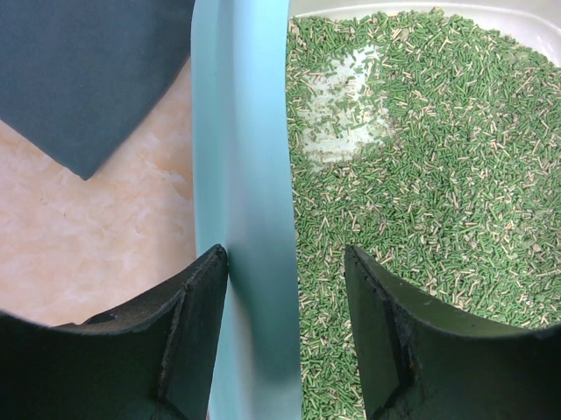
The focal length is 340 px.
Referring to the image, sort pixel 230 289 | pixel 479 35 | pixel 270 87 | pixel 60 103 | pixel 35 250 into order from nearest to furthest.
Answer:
pixel 270 87
pixel 230 289
pixel 60 103
pixel 35 250
pixel 479 35

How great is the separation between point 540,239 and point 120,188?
34.0cm

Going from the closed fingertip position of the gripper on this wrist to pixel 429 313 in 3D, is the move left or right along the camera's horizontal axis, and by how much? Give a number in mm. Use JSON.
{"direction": "right", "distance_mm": 32}

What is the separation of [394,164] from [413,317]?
210 millimetres

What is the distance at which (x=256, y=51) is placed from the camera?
11.1 centimetres

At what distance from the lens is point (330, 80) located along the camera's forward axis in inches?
10.61

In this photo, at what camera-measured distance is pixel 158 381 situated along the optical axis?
0.069 metres

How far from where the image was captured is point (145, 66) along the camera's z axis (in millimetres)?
240

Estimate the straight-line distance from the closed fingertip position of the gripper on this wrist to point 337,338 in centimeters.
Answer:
12.8

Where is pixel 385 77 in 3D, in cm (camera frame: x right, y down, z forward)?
(8.0, -10.7, 27.2)

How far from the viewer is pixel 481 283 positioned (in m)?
0.257

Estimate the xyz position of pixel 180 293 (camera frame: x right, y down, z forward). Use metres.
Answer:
(-0.028, 0.022, 0.092)

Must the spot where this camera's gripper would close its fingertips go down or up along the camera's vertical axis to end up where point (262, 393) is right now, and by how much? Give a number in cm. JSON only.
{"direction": "down", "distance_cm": 4.5}

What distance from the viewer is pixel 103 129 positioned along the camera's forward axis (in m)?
0.240

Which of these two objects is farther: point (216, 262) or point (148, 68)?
point (148, 68)

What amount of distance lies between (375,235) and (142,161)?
0.186 meters

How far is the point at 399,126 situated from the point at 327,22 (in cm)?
9.8

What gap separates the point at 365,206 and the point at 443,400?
208 millimetres

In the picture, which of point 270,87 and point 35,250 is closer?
point 270,87

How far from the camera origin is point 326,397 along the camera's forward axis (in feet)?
0.768

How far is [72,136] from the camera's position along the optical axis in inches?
9.25

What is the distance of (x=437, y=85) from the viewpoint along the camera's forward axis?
0.892 feet

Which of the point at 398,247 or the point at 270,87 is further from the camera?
the point at 398,247

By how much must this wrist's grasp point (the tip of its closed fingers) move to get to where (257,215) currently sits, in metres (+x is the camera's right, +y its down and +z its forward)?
(-0.010, -0.017, -0.038)

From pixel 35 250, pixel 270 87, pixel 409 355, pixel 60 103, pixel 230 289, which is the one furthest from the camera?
pixel 35 250

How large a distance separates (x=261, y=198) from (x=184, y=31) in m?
0.189

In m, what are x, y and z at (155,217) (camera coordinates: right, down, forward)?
(-0.099, 0.005, 0.262)
